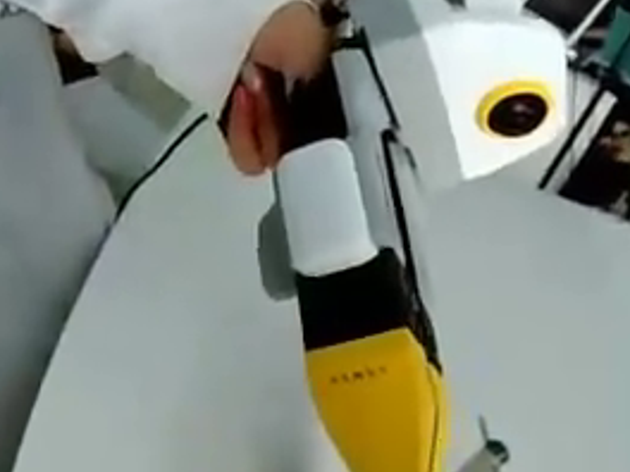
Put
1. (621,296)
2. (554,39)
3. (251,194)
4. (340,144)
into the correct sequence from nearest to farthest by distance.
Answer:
(340,144) → (554,39) → (251,194) → (621,296)

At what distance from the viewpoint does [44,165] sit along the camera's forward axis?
285 mm

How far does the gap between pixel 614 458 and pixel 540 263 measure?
0.747ft

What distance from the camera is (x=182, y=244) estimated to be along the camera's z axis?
351mm

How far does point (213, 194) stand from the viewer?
0.410 meters

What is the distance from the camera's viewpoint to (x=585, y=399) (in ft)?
1.082

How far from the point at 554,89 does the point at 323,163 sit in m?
0.091

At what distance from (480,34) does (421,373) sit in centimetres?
10.3

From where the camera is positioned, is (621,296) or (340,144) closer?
(340,144)

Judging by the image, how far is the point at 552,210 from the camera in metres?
0.591

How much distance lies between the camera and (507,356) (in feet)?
1.133

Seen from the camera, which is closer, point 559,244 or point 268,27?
point 268,27

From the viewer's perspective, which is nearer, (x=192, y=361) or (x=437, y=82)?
(x=437, y=82)

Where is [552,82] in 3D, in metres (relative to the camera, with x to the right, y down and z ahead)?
(0.077, -0.056, 0.153)

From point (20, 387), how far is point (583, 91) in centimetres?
215.8

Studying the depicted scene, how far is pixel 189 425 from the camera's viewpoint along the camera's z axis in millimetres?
240

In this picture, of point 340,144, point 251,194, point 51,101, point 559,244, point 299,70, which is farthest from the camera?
point 559,244

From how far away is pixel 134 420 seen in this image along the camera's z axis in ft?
0.764

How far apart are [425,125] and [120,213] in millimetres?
278

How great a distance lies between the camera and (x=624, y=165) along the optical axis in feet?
6.863

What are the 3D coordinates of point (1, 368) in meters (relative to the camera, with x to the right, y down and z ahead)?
(-0.182, 0.065, 0.242)

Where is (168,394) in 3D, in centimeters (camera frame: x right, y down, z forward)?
(-8.0, 8.1, 25.1)

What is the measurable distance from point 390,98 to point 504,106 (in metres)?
0.039
